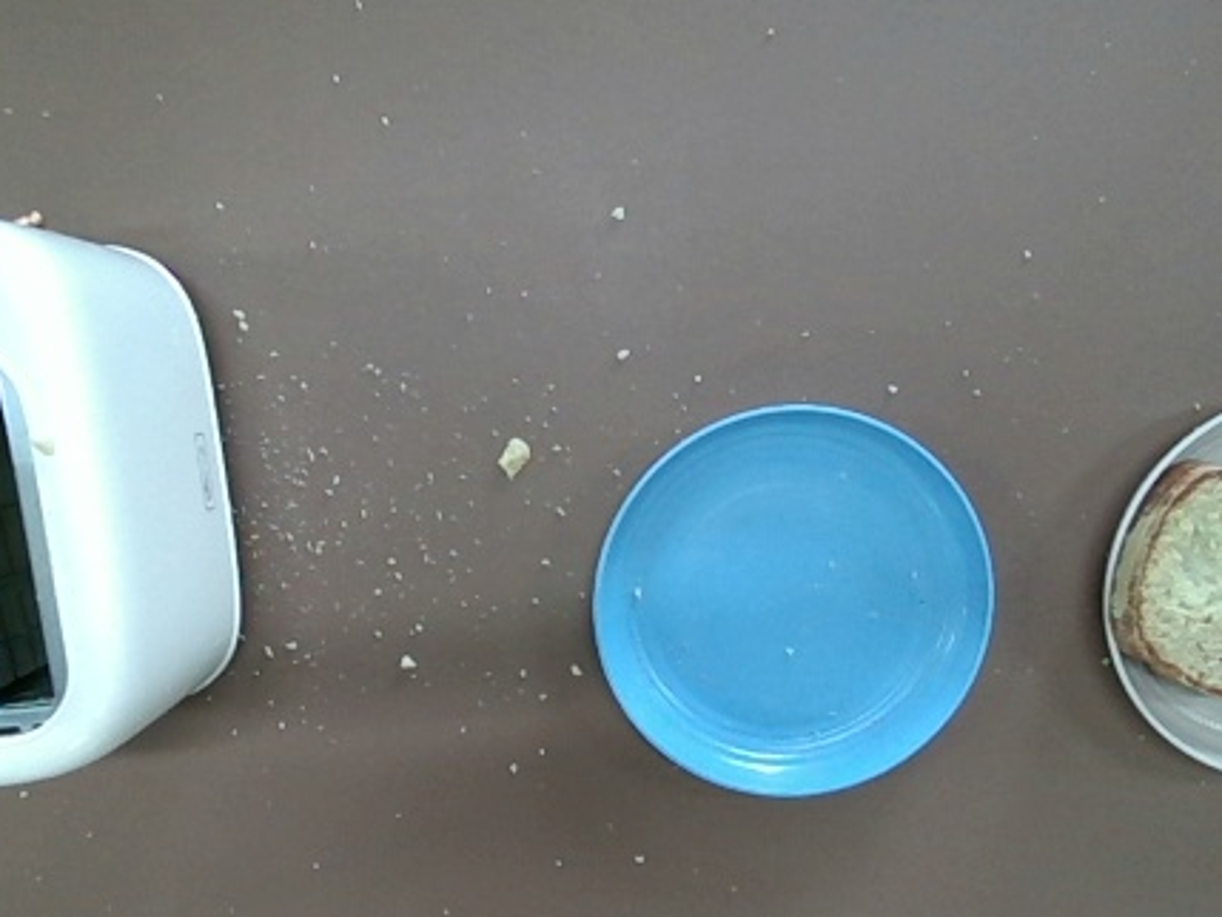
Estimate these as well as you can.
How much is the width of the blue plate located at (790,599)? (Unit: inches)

7.7 inches

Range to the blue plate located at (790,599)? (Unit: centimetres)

56.3 centimetres

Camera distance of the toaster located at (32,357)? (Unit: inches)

16.0 inches

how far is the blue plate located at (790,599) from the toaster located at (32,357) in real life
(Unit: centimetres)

36.8 centimetres

